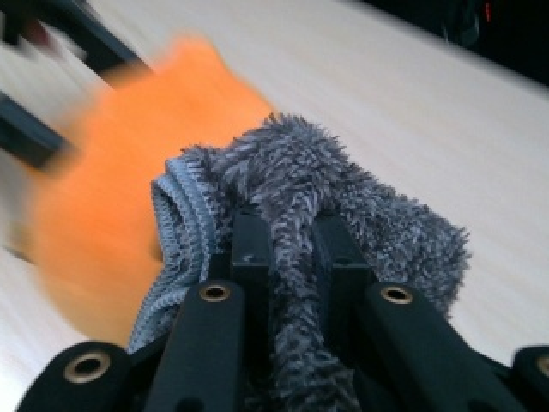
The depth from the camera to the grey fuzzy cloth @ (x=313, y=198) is 9.8 cm.
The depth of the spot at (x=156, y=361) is 6.4 cm.
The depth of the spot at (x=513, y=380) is 5.9 cm.
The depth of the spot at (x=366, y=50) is 44.5 cm.
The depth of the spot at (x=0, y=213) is 21.4 cm.
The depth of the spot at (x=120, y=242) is 12.5 cm.
